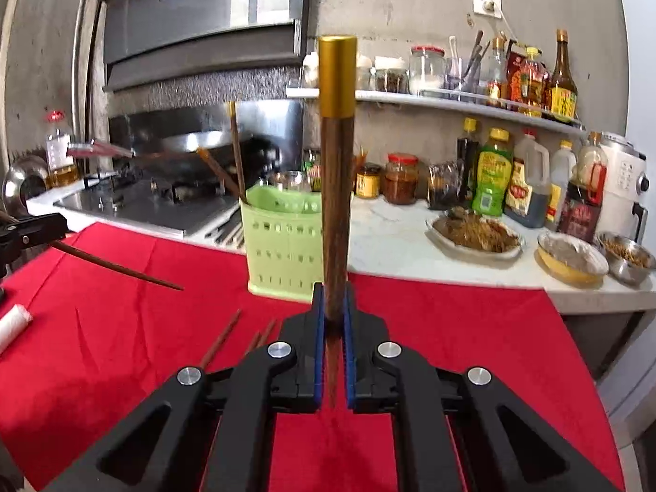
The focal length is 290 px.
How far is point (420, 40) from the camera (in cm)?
66.5
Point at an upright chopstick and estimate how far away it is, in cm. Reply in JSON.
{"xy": [337, 181], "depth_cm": 6.7}
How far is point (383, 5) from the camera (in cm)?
64.4
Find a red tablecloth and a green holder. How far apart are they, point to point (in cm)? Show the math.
Red tablecloth: at (447, 346), depth ≈ 31.1 cm
Green holder: at (281, 247), depth ≈ 36.7 cm
Gap across the image ≈ 23.6 cm
Depth gap = 36.7 − 31.1 = 5.6 cm
Total distance = √(gap across the image² + depth gap²) = √(23.6² + 5.6²) = 24.3 cm
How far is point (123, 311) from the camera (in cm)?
32.2
